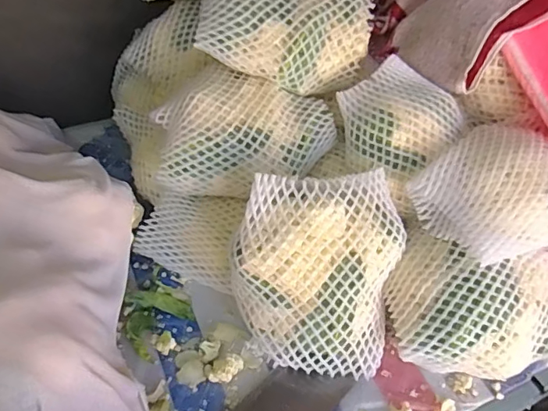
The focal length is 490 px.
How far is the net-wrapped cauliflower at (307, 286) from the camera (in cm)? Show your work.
Endpoints: (321, 179), (321, 374)
Physical size: about 25.4 cm
Size in the image = 374 - 179 = 195 px
Depth = focal length * physical size / size in the image = 490 * 25.4 / 195 = 63.8 cm
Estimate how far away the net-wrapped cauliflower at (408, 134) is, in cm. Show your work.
Endpoints: (336, 93), (431, 161)
Physical size: about 15.7 cm
Size in the image = sqrt((431 - 336)^2 + (161 - 93)^2) = 117 px
Depth = focal length * physical size / size in the image = 490 * 15.7 / 117 = 65.8 cm
